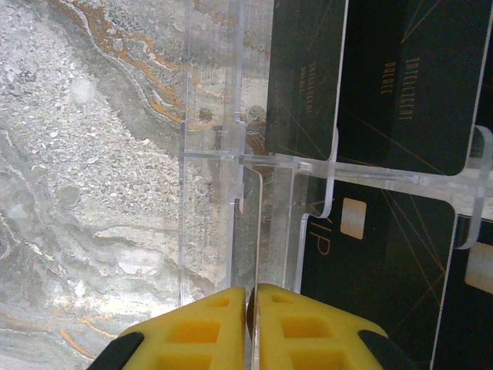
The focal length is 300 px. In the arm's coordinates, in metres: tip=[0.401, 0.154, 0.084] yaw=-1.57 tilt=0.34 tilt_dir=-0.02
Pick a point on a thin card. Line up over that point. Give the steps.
Thin card: pixel (258, 232)
Spot straight below the gripper: (249, 240)
Gap right in the image: about 0.005 m
Gap up in the image: about 0.005 m
Image right, in the arm's axes = (cos(yaw), sin(yaw)) = (cos(-1.57), sin(-1.57)) = (0.001, -1.000)
Image up, in the arm's axes = (-sin(yaw), cos(yaw)) = (1.000, 0.001)
Move = gap right * image right + gap up * image up = 0.005 * (0.001, -1.000) + 0.005 * (1.000, 0.001) = (0.005, -0.005) m
Goal = tip + move = (0.401, 0.154) + (0.005, -0.005) = (0.406, 0.149) m
Length of the move = sqrt(0.005^2 + (-0.005)^2) = 0.007 m
Lined up to begin with (within 0.02 m)? 0.007 < 0.02, so yes
